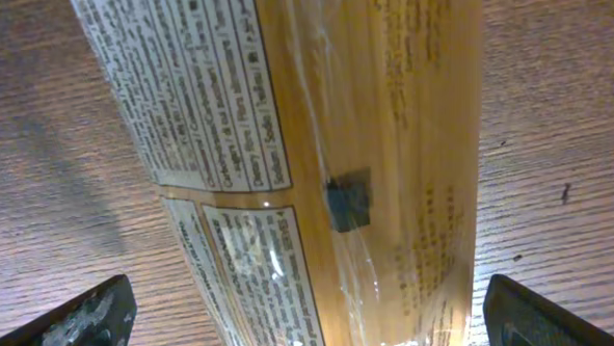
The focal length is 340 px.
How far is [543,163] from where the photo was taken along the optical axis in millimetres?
103

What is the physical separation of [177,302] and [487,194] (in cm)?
11.1

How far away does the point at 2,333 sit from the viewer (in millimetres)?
121

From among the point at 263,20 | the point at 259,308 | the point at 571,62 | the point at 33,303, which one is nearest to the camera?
the point at 263,20

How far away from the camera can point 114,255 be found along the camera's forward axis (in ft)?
0.36

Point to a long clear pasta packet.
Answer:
(378,139)

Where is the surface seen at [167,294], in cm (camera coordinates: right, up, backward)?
(-4.8, -4.2, -11.7)

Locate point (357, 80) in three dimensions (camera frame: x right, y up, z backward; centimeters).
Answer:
(0.7, 1.3, -4.8)

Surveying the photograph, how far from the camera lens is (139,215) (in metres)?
0.10

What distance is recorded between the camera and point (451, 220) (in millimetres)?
67

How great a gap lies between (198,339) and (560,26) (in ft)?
0.50

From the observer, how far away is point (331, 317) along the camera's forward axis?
6.2cm

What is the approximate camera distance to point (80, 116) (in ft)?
0.30

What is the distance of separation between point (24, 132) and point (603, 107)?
165mm

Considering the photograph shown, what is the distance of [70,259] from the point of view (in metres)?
0.11

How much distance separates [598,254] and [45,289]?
0.19 m

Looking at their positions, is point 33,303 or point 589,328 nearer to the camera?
point 589,328

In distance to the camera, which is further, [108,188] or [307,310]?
[108,188]
